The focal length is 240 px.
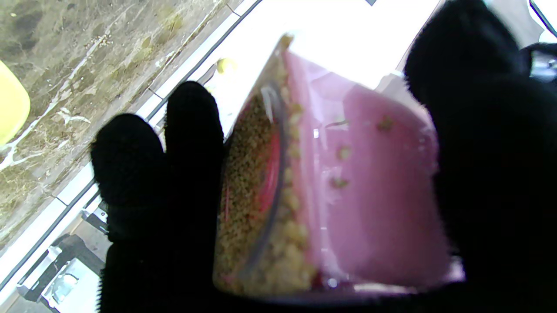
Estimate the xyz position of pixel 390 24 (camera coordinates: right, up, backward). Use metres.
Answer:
(0.287, 0.313, -0.566)

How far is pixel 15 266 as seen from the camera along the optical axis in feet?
1.238

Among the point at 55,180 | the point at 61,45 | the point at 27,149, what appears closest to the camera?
the point at 61,45

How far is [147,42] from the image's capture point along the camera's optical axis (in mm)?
312

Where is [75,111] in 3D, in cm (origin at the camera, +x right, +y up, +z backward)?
(-23.4, 5.3, -28.3)

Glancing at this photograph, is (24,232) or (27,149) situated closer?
(27,149)

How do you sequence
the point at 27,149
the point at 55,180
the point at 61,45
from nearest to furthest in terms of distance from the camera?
the point at 61,45 < the point at 27,149 < the point at 55,180

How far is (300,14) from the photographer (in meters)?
0.541

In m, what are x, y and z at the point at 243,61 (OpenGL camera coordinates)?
(-0.058, 0.198, -0.498)

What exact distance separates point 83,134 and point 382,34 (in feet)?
2.065

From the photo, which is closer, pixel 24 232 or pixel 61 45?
pixel 61 45

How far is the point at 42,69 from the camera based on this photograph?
200mm

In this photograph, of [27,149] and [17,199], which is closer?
[27,149]

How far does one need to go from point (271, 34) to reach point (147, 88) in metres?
0.284

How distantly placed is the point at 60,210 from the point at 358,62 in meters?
0.646

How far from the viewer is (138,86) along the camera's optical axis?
0.379 metres

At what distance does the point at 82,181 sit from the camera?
0.409 meters

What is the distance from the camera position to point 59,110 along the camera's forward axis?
10.11 inches

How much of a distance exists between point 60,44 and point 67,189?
303 millimetres

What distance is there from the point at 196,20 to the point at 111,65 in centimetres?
17.9

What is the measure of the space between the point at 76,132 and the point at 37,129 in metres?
0.069

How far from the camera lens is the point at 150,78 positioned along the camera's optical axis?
396 millimetres

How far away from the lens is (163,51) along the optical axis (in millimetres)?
369
